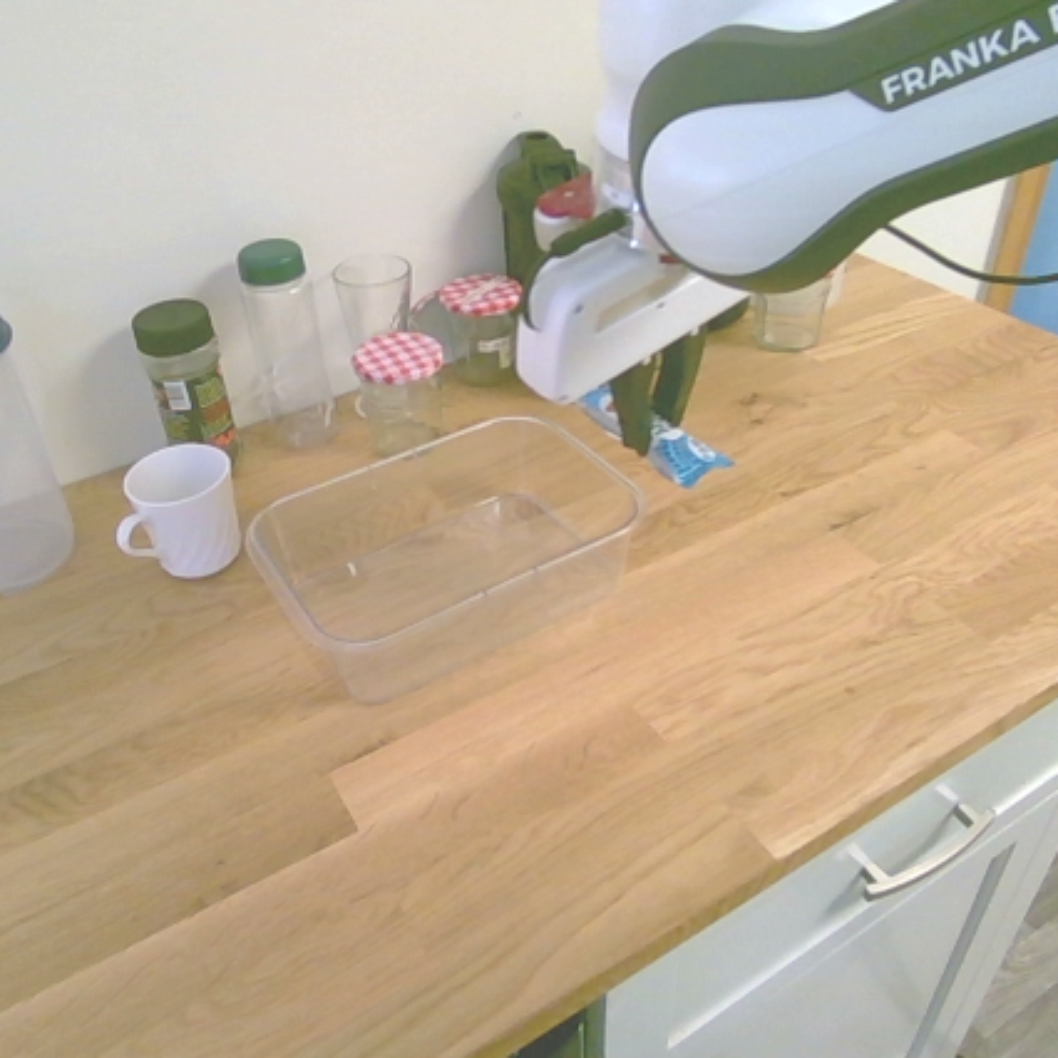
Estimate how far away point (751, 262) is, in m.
0.365
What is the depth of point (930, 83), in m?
0.297
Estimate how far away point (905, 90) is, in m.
0.302
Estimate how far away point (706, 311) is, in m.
0.577
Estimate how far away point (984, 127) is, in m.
0.297
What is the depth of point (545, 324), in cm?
51.6
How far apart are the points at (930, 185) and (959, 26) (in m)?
0.049
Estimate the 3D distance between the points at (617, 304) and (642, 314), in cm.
2.2
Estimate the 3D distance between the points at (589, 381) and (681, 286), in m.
0.075
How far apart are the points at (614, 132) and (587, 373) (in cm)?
12.6
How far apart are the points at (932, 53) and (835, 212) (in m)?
0.058
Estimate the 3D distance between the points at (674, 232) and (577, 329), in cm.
13.5
